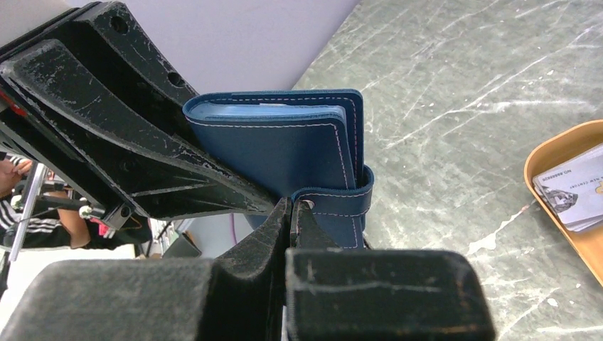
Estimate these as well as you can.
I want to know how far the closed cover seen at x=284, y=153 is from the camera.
13.2 centimetres
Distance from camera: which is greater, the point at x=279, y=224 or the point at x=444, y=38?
the point at x=444, y=38
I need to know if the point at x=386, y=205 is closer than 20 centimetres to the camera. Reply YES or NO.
NO
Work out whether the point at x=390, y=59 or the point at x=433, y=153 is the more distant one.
the point at x=390, y=59
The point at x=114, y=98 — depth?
13.2 centimetres
